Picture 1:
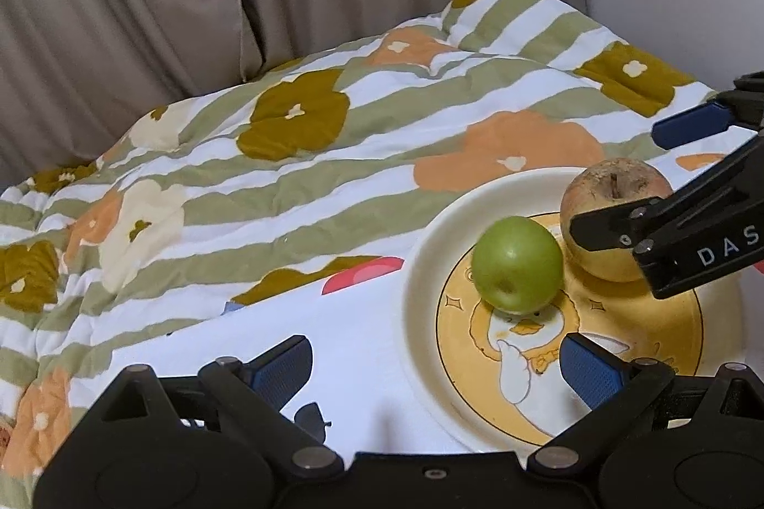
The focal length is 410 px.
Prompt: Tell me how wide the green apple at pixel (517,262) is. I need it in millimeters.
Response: I'd say 55 mm.

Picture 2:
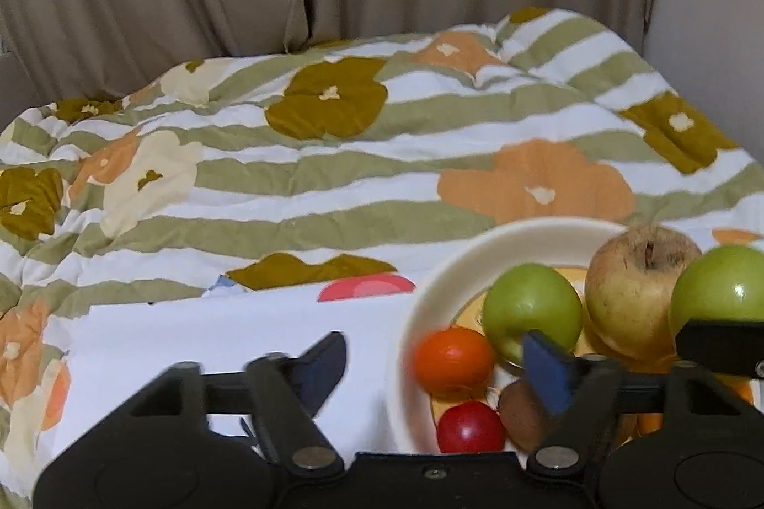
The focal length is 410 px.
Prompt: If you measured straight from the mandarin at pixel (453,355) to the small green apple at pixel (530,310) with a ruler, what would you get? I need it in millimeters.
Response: Roughly 41 mm.

